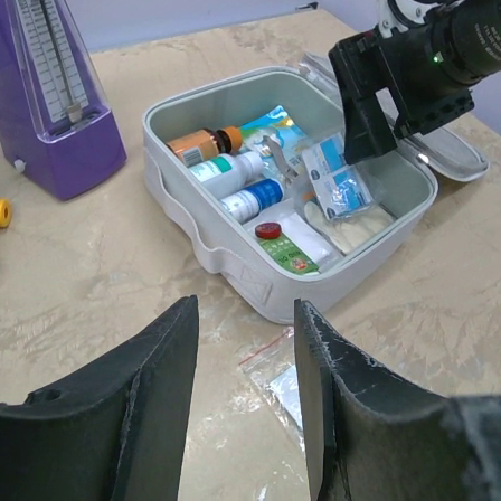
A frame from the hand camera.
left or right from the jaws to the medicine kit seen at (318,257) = right
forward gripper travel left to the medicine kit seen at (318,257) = 19 cm
